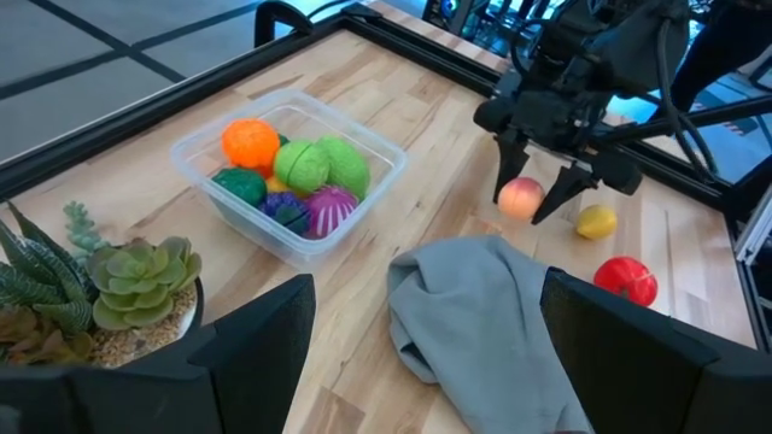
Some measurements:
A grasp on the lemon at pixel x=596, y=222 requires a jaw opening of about 47 mm.
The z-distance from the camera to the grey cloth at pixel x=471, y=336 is 320 mm.
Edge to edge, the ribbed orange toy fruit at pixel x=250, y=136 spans 51 mm.
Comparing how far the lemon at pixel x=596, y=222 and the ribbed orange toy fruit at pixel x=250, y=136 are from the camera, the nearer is the ribbed orange toy fruit.
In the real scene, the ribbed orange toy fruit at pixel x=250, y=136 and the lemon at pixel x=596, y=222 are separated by 407 mm, point to point.
